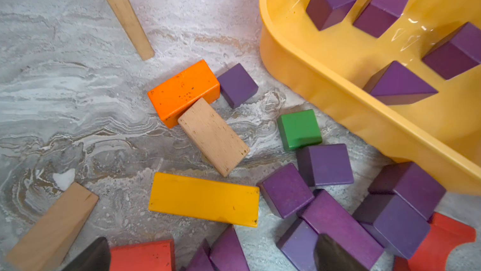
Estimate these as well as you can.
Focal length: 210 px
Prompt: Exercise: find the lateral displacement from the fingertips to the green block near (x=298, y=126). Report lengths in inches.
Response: Estimate: 3.0 inches right.

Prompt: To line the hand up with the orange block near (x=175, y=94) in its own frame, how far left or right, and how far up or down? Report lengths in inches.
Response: To line the gripper up with the orange block near (x=175, y=94) in its own frame, it should move 1.3 inches left and 1.0 inches up.

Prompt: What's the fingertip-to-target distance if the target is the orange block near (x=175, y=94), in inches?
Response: 4.8 inches from the fingertips.

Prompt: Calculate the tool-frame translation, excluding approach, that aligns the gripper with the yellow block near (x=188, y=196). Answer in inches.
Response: The alignment correction needed for the yellow block near (x=188, y=196) in gripper coordinates is 0.8 inches left and 1.7 inches down.

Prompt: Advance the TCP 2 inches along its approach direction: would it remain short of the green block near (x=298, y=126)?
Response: Yes.

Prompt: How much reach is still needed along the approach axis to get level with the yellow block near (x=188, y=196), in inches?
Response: About 2.8 inches.

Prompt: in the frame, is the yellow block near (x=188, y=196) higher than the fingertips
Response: Yes.

